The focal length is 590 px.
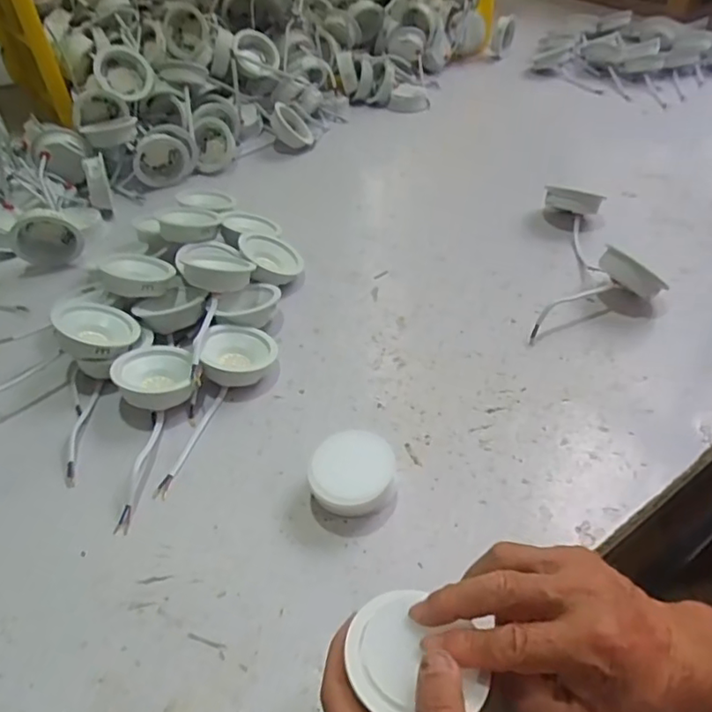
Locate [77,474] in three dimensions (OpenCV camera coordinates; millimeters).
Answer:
(-215, 92, 456)

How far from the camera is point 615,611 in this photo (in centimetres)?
27.7

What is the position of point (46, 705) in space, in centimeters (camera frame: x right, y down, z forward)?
(-18.0, 20.3, 34.4)

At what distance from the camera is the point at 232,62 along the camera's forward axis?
82.9 centimetres

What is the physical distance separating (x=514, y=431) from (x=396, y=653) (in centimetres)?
22.7

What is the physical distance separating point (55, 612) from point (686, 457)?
462mm

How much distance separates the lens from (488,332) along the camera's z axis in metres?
0.566

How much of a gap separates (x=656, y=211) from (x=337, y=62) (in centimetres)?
56.0

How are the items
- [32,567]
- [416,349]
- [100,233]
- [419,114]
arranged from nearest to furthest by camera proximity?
[32,567], [416,349], [100,233], [419,114]

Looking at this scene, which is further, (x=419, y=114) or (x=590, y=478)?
(x=419, y=114)

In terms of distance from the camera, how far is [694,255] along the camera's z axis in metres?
0.643

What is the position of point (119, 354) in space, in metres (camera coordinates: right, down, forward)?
(-0.202, -0.001, 0.503)

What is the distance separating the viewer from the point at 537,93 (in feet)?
3.336

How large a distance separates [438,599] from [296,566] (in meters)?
0.129

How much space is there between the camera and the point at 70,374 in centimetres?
53.3

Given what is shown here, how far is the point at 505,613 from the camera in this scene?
0.286 m

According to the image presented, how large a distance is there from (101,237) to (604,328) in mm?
574

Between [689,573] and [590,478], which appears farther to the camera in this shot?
[689,573]

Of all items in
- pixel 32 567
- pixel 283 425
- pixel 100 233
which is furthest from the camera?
pixel 100 233

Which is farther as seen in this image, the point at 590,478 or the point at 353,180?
the point at 353,180

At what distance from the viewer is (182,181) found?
79.5 centimetres

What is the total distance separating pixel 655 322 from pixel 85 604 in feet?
1.749

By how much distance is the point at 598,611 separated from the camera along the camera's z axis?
0.276 metres
